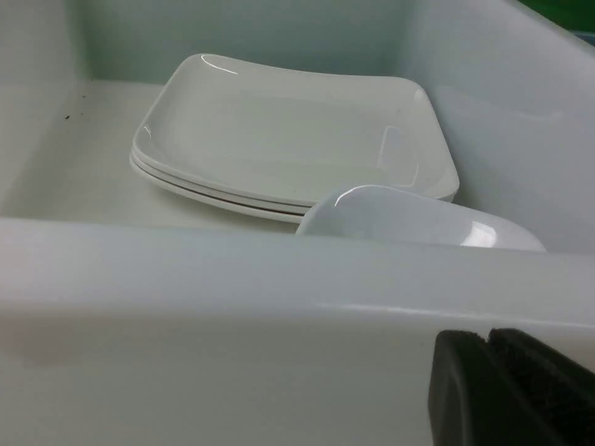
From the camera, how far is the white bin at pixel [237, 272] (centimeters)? 13.3 centimeters
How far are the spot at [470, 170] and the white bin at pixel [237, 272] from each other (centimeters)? 33.4 centimeters
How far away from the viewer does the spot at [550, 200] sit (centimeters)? 33.8 centimeters
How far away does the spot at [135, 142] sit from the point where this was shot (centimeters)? 38.6 centimeters
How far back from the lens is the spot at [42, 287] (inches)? 4.9 inches
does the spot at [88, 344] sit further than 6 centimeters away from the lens yes
